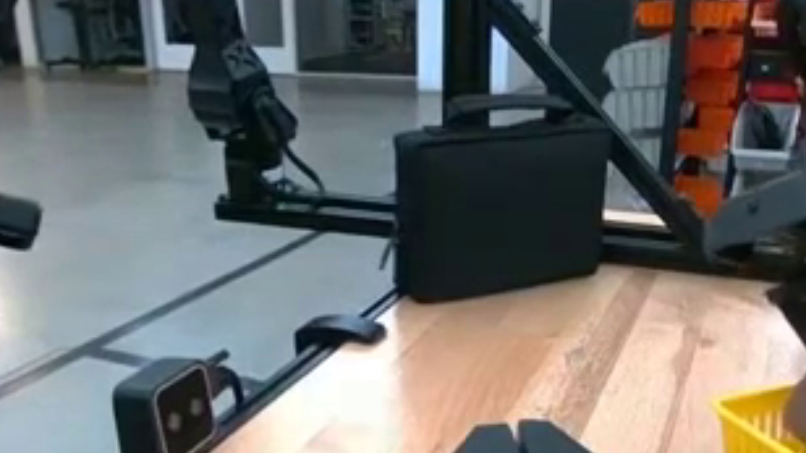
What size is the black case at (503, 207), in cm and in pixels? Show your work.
True size ≈ 16.5 cm
Endpoints: (503, 98), (503, 289)
Size in pixels = 289 - 98 = 191 px
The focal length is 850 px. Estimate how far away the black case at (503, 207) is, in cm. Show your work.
Depth = focal length * true size / size in pixels = 850 * 16.5 / 191 = 73.4 cm
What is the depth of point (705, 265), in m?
0.75
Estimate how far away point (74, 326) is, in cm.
251.0
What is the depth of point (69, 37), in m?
4.95
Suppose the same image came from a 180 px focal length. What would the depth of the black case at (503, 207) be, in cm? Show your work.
Depth = focal length * true size / size in pixels = 180 * 16.5 / 191 = 15.5 cm
